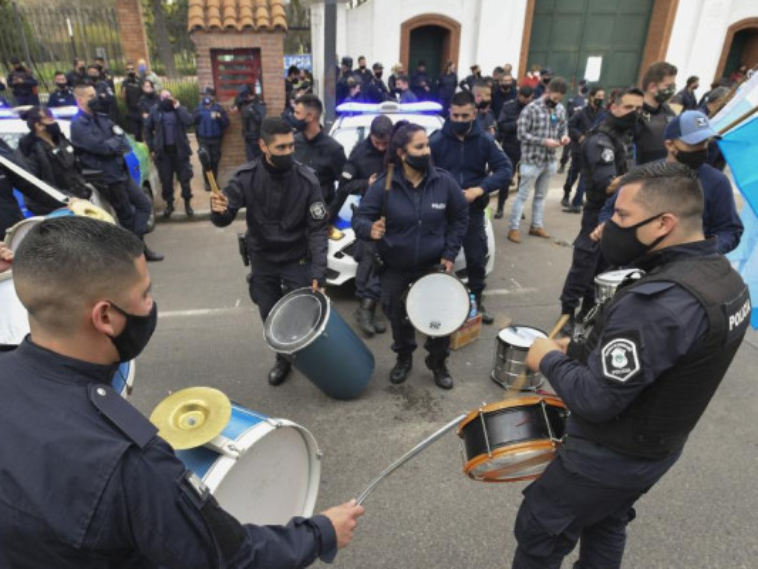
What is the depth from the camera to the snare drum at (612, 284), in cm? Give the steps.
Opposite edges: (595, 303), (643, 270)
Actual span across the view ≈ 38.9 cm
Span in pixels = √((643 - 595)² + (303 - 270)²) = 58 px
Focal length ≈ 520 px
Depth = focal length · actual span / span in pixels = 520 · 38.9 / 58 = 348.8 cm
